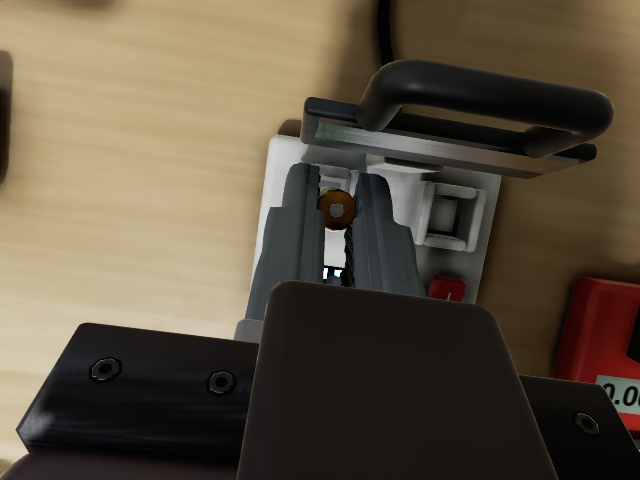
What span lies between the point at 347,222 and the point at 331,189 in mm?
13

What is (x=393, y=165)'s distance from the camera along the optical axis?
0.551 feet

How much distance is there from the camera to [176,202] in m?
0.226

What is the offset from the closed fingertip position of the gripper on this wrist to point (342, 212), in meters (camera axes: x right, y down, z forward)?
(0.002, 0.005, -0.019)

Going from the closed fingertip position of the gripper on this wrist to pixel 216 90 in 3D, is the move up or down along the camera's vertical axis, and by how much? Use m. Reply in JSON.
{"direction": "up", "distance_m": 0.062}

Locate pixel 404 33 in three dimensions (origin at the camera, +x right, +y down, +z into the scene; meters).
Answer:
(0.044, -0.107, 0.220)

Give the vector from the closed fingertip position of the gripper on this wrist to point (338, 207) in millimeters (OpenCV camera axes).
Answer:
(1, 4, -20)

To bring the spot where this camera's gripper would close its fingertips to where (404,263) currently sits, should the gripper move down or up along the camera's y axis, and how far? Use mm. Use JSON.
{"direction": "down", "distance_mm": 21}

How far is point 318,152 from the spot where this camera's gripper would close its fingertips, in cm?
5.9

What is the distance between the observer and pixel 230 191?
8.93 inches

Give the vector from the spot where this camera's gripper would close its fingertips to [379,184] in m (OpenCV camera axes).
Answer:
(0.015, -0.004, -0.015)

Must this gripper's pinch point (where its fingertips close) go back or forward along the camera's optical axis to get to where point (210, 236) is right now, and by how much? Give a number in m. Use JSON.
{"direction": "forward", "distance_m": 0.072}

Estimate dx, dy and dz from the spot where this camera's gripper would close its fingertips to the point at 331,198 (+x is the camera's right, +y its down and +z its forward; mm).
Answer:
(-1, 1, -19)

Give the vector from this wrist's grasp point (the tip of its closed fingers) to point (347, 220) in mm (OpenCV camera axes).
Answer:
(4, 8, -17)

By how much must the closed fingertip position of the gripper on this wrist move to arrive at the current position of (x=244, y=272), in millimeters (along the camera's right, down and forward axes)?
(-46, 32, 76)

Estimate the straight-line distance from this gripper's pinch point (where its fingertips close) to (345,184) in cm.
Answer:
5.4

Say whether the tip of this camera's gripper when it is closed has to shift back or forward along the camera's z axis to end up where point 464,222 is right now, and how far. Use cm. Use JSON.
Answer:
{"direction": "forward", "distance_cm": 5.1}

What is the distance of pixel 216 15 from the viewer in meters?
0.214
